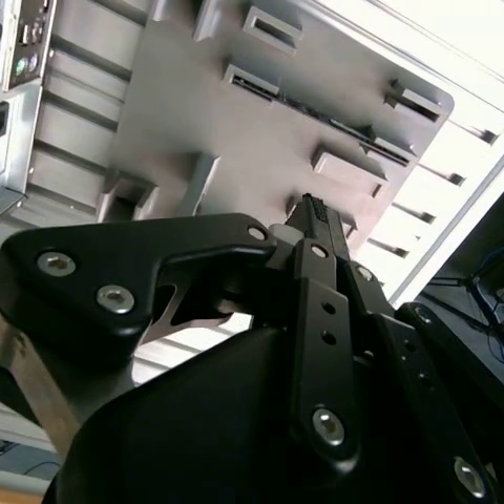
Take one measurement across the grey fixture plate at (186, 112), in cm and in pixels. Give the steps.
Physical span ≈ 22.7 cm
Opposite edges: (127, 95), (432, 140)
Span in pixels = sqrt((432 - 127)^2 + (140 - 95)^2) = 308 px
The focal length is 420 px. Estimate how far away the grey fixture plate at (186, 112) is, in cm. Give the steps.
Depth = focal length * physical span / span in pixels = 420 * 22.7 / 308 = 31.0 cm
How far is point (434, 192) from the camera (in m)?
0.346
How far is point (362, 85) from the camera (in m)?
0.293
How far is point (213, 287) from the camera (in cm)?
11.3
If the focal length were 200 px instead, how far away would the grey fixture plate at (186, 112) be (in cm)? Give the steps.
Depth = focal length * physical span / span in pixels = 200 * 22.7 / 308 = 14.7 cm
